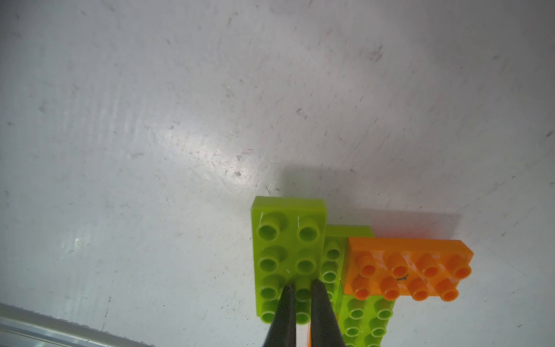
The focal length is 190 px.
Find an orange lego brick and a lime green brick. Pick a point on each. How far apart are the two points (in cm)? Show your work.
Orange lego brick: pixel (390, 268), depth ≈ 9.9 cm
Lime green brick: pixel (288, 219), depth ≈ 8.2 cm
Offset across the image ≈ 5.9 cm
Depth offset = 9.9 - 8.2 = 1.7 cm
Straight-line distance = √(offset across the image² + depth offset²) = √(5.9² + 1.7²) = 6.1 cm
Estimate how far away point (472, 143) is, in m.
0.099
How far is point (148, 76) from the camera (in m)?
0.084
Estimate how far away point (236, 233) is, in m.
0.118
